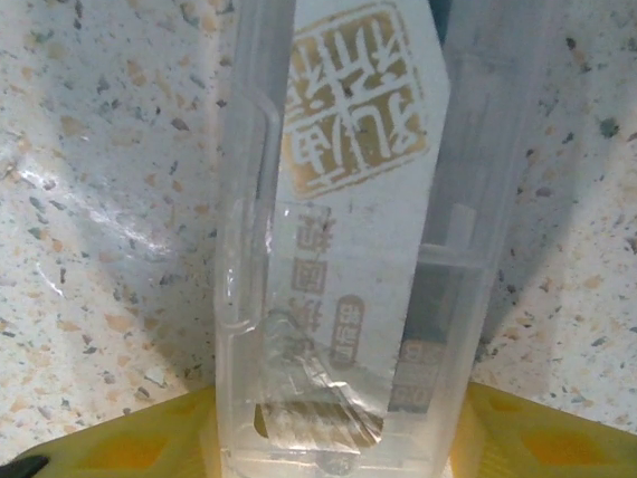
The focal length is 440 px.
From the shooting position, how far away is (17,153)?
3.14 inches

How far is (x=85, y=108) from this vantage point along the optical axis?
0.255 ft

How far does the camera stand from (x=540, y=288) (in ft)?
0.29

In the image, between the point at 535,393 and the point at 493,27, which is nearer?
the point at 493,27

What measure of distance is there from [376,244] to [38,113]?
0.06 m

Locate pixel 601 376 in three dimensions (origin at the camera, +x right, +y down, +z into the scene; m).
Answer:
(0.063, 0.031, 0.094)

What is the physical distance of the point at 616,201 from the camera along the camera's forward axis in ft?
0.27

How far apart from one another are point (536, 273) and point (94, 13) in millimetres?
94

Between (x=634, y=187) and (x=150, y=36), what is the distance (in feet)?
0.30

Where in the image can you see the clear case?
[354, 254]

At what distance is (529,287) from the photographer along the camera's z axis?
3.45 inches

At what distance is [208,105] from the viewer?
0.08 m

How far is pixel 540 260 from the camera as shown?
0.09 m

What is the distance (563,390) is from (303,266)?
0.07 meters

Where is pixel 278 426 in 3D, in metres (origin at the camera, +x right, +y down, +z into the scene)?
(-0.007, 0.035, 0.081)

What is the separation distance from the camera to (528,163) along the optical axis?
81 millimetres
